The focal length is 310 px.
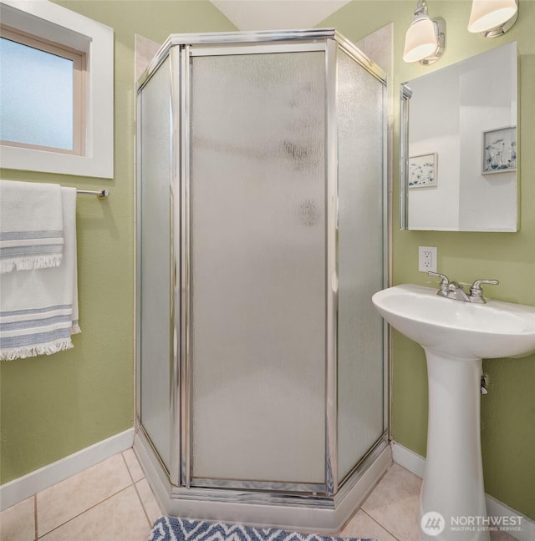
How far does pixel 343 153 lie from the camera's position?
132 centimetres

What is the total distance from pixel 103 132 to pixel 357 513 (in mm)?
2126

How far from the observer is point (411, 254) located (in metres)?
1.57

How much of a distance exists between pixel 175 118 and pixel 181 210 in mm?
368

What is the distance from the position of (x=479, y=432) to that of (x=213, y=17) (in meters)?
2.58

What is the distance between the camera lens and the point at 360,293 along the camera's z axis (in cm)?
147

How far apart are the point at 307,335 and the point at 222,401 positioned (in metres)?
0.45

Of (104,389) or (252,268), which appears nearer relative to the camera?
(252,268)

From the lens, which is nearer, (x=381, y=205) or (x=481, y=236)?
(x=481, y=236)

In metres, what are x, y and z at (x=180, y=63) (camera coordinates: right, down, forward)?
(-0.35, -0.83, 1.26)

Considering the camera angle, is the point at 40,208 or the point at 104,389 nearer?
the point at 40,208

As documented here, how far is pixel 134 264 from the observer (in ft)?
5.69

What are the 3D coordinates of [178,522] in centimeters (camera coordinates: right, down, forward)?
(-36, 103, 129)

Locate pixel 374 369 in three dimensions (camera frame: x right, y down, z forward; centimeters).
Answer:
(53, 49, 157)

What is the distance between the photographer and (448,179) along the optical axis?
4.54 feet

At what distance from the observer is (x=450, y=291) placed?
4.39 ft

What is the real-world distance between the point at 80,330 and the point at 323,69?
1.61 meters

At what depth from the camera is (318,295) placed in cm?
128

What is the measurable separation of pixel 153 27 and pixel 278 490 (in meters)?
2.38

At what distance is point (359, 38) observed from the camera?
5.69ft

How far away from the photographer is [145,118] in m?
1.60
